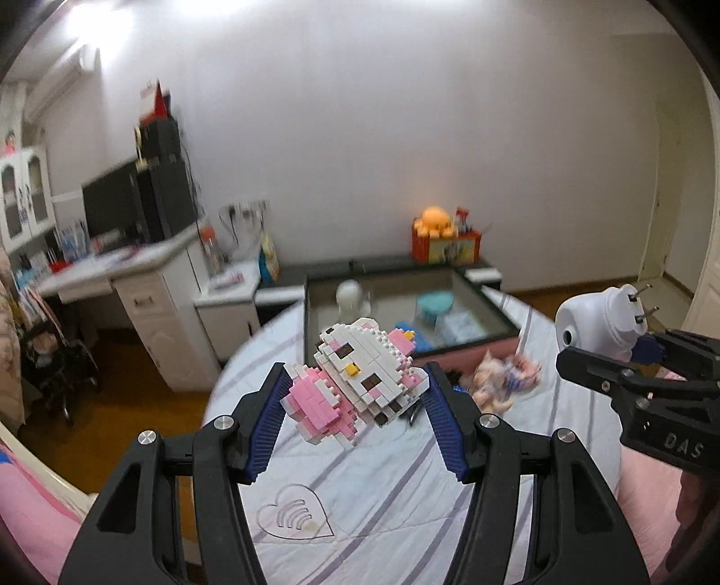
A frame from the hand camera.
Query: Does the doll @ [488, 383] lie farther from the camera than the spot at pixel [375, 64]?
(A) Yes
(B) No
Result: (B) No
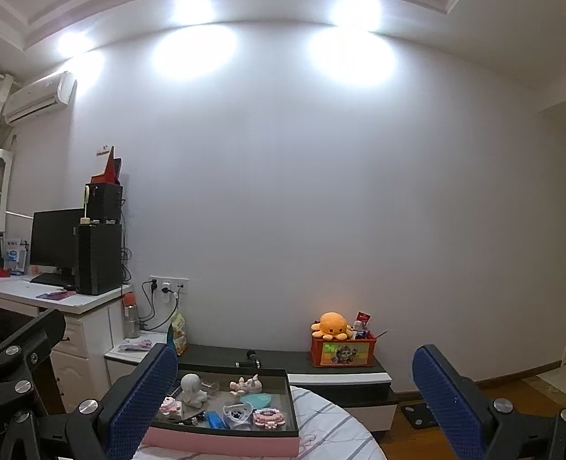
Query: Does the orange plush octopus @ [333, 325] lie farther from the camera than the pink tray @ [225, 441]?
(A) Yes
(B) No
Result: (A) Yes
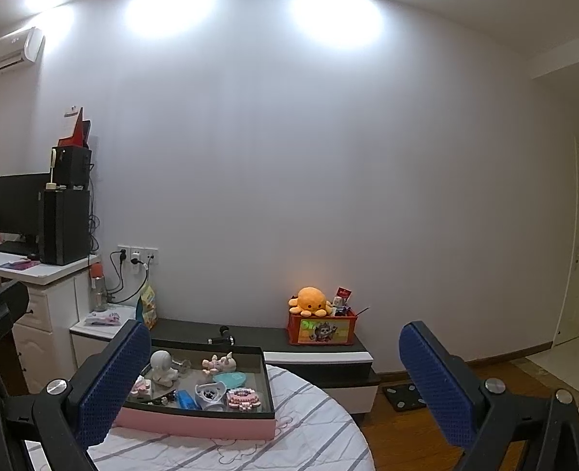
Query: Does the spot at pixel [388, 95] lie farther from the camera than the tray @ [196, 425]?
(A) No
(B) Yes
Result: (B) Yes
